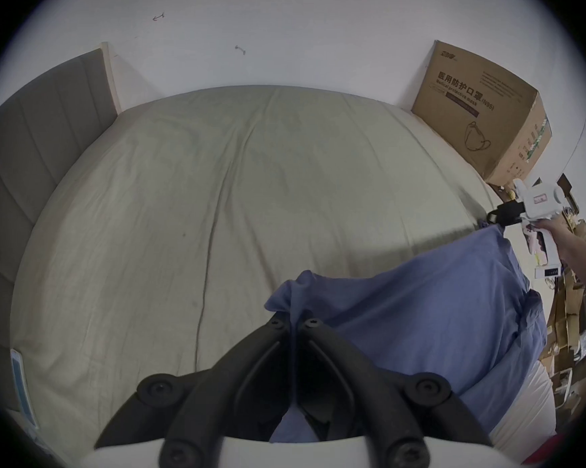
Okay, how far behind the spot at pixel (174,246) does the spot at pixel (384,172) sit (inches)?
~5.3 in
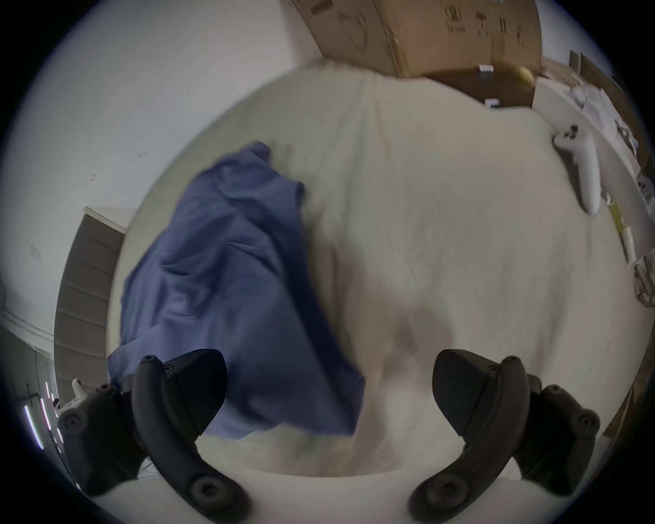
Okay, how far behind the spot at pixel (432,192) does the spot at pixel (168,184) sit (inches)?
~13.1 in
